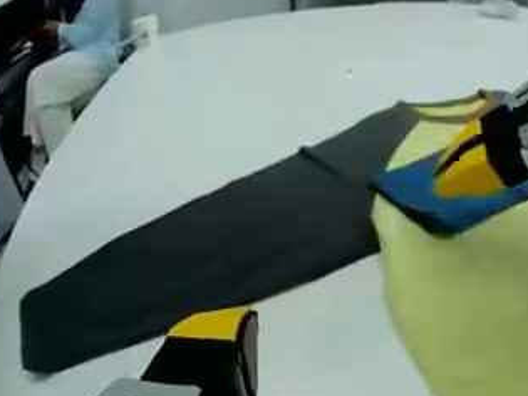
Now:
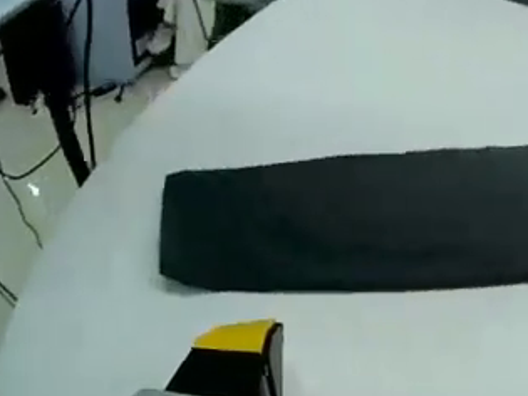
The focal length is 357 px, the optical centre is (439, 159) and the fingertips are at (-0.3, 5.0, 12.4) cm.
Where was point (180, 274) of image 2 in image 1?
[42, 366]
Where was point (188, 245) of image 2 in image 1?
[42, 342]
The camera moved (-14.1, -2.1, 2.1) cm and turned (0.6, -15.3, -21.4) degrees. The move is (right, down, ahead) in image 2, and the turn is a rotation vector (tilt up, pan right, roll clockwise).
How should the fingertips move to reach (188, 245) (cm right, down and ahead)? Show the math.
Same point in image 1: (42, 342)
Lens distortion: too large to triangulate
Depth ≈ 15.1 cm
Right of the camera ≈ -13.3 cm
Down from the camera ≈ 4.6 cm
From the fingertips = (right, down, depth) - fingertips = (-13.3, 4.6, 15.1) - (-0.3, 5.0, 12.4) = (-13.0, -0.4, 2.7) cm
Between the fingers? no
